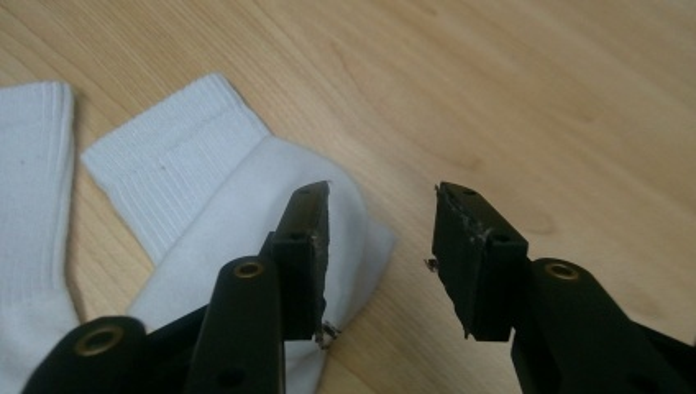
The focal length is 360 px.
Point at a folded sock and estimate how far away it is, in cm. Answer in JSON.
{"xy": [204, 179], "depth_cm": 15.7}
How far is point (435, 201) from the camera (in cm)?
15.9
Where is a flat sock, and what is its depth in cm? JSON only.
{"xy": [32, 214], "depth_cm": 14.4}
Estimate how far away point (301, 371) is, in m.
0.120
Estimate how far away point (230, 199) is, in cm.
15.0
